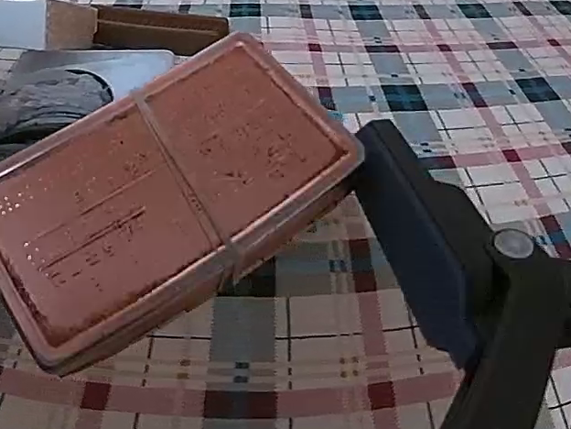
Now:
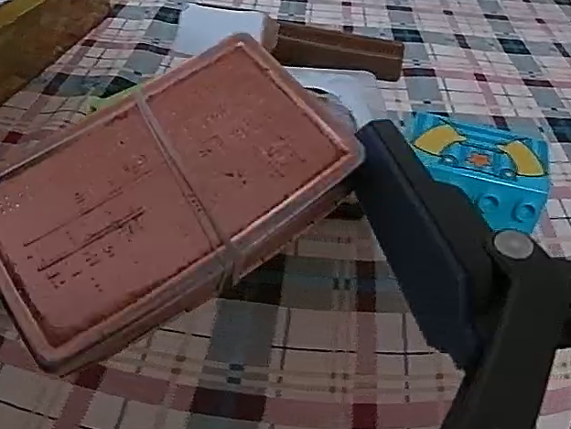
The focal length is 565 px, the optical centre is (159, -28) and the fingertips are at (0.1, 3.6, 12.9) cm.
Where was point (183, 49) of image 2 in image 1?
[8, 42]
